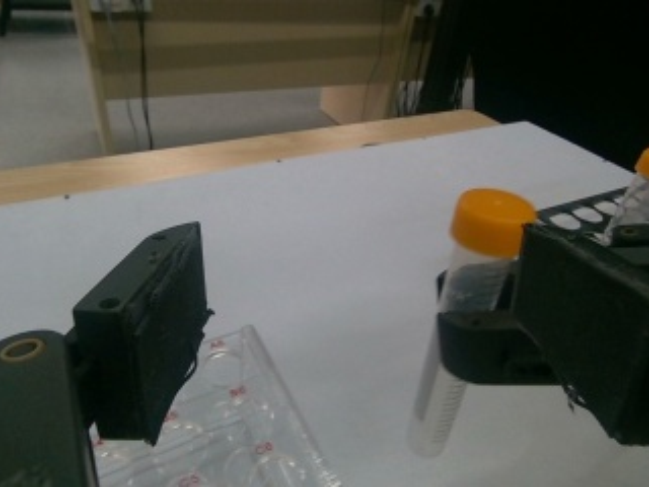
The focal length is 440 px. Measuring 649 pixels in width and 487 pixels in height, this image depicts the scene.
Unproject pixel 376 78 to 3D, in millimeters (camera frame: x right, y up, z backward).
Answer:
(211, 678, -1809)

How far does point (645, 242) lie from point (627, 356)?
99 millimetres

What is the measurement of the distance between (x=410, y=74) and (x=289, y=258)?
1727mm

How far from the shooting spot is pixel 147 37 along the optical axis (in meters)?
1.361

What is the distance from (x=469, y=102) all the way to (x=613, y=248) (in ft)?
5.359

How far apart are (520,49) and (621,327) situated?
4.816ft

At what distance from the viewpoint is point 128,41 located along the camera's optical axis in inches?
52.89

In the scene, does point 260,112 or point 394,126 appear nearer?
point 394,126

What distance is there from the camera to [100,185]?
0.421 m

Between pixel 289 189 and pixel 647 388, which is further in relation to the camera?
pixel 289 189

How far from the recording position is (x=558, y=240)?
0.085 metres

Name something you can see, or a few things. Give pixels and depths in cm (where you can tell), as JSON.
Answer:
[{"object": "held tube", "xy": [467, 305], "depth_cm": 13.8}, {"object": "clear well plate", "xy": [232, 427]}]

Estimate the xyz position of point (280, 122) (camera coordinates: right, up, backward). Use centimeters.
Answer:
(-22.3, 61.4, -224.0)

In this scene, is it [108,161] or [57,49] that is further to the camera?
[57,49]

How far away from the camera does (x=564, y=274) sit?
3.30 inches

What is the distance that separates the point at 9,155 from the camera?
1747 millimetres

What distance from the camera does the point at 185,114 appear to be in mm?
2182

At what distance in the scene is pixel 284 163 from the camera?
458 millimetres
